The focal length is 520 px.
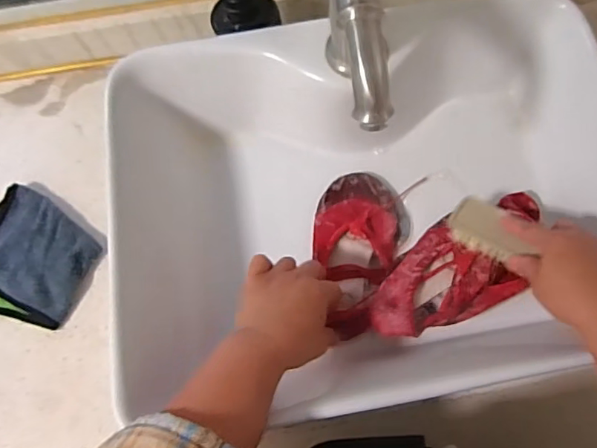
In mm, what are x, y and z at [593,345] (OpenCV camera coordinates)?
(219, 90, 353)

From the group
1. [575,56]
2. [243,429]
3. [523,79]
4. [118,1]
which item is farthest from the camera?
[118,1]

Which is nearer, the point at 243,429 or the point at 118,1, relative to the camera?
the point at 243,429

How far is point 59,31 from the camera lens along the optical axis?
25.80 inches

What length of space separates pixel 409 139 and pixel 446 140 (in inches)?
1.68

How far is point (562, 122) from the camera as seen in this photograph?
50.3cm

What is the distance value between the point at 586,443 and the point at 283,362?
1.017ft

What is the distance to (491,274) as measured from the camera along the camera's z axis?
1.566 feet

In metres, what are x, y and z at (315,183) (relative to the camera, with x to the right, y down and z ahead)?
(0.022, -0.044, 0.569)

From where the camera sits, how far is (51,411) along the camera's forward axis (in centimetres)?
56.8

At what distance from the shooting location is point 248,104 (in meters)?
0.563

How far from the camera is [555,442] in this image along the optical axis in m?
0.469

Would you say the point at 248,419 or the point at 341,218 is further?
the point at 341,218

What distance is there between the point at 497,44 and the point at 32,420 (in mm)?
613

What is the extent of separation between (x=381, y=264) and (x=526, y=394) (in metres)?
0.193

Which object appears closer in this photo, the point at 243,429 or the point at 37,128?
the point at 243,429

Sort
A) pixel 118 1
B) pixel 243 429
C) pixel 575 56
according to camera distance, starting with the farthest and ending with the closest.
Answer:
pixel 118 1 → pixel 575 56 → pixel 243 429

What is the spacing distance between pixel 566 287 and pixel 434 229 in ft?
0.528

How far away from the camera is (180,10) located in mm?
635

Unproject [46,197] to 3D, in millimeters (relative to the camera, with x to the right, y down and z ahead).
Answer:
(-268, -29, 626)

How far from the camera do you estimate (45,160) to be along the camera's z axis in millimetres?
674

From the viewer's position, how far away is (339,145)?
572mm

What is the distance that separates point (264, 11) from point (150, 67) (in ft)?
0.418
